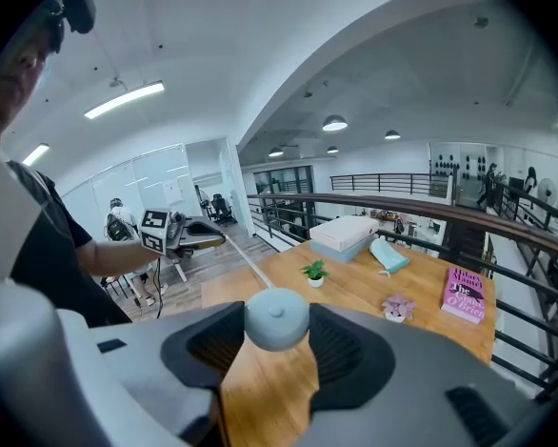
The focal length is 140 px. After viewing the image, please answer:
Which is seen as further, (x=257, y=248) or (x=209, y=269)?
(x=257, y=248)

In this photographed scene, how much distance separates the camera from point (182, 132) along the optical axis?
90.28 inches

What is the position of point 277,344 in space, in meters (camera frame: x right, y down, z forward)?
(-0.001, 0.083, 0.080)

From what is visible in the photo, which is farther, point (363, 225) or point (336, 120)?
point (336, 120)

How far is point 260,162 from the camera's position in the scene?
5.204 m

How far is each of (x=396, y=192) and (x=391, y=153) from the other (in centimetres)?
144.7

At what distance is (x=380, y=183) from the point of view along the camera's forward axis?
5.090 meters

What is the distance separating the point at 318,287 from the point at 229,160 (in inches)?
123.47

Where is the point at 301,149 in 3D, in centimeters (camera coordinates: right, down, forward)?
(84.1, -282.6, 512.5)

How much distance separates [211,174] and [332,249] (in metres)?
5.206

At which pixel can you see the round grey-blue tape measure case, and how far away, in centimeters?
(276, 322), 8.7 centimeters

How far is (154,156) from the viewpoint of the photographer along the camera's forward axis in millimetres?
2159

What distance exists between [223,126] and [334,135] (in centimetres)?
474.0

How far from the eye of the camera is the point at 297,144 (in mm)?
5045

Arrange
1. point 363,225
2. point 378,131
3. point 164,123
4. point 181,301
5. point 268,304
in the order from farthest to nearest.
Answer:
point 378,131, point 164,123, point 181,301, point 363,225, point 268,304

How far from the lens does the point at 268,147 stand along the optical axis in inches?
203.79

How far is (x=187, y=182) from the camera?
254.0cm

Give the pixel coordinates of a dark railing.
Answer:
[423, 208]

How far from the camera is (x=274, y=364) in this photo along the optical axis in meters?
0.278
